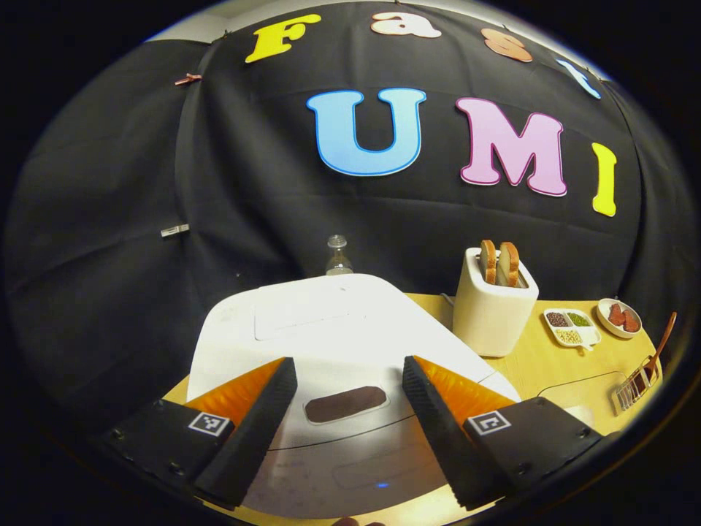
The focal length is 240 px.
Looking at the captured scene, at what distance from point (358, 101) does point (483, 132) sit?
33.8 cm

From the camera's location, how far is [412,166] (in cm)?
53.1

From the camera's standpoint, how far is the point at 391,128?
1.635ft

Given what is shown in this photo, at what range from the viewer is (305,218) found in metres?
0.637

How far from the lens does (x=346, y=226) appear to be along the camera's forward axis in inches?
24.71

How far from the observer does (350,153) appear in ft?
1.781

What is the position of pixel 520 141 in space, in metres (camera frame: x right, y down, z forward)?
(0.463, -0.375, 0.423)

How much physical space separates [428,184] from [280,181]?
401 millimetres

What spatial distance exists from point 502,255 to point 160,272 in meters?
0.924

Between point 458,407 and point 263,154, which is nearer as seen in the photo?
point 458,407

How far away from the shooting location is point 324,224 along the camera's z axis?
634 millimetres

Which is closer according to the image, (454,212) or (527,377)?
(527,377)

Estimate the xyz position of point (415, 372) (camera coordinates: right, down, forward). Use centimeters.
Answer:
(4.1, 7.7, 12.7)

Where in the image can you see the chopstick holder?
(636, 383)

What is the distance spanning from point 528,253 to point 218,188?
982 millimetres

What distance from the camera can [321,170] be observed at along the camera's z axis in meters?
0.575

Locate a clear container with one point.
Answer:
[577,398]

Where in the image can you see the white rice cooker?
(329, 329)

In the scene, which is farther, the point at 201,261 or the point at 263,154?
the point at 201,261

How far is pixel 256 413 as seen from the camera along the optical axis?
0.080m

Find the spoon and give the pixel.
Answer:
(664, 337)
